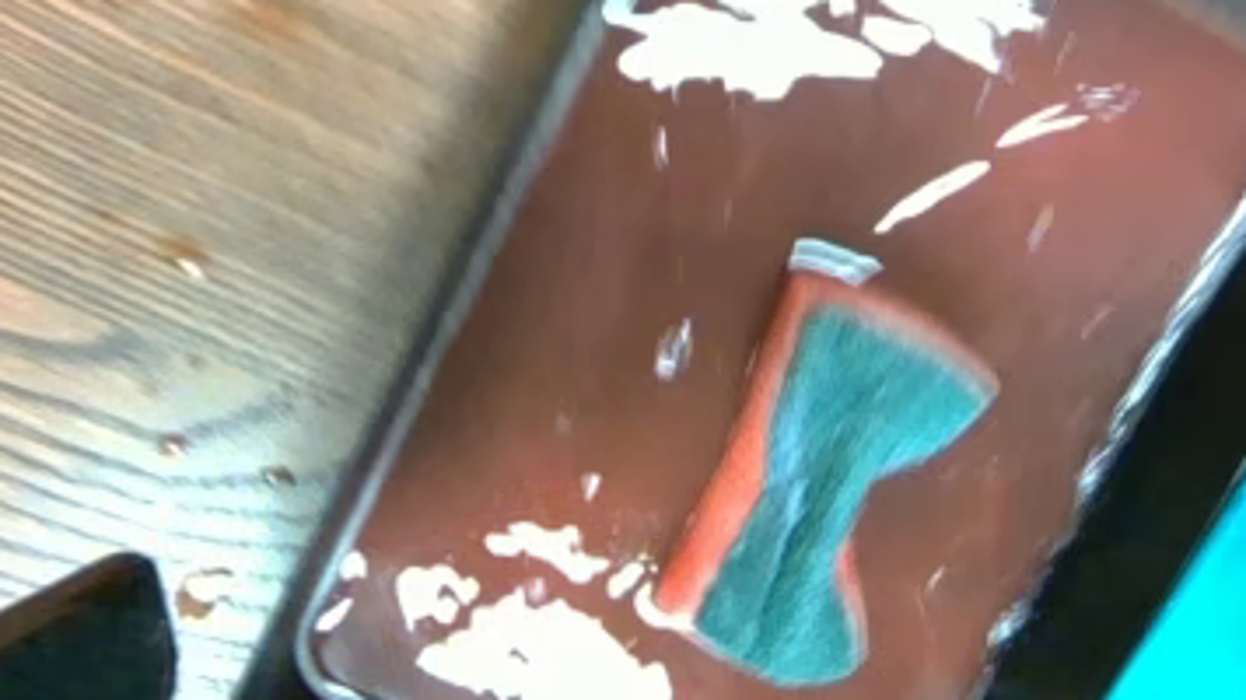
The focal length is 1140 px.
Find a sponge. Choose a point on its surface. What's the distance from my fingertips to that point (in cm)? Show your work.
Where the fingertips would meet: pixel (711, 618), depth ≈ 9.5 cm
Sponge: pixel (869, 386), depth ≈ 26.9 cm
Forward = object depth − fingertip depth = 26.9 − 9.5 = 17.4 cm
Right of the fingertips ≈ 3.5 cm
Down from the fingertips ≈ 0.7 cm
Distance = √(forward² + right² + down²) = √(17.4² + 3.5² + 0.7²) = 17.8 cm
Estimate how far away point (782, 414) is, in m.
0.27
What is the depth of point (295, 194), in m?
0.26
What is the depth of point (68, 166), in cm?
25.5
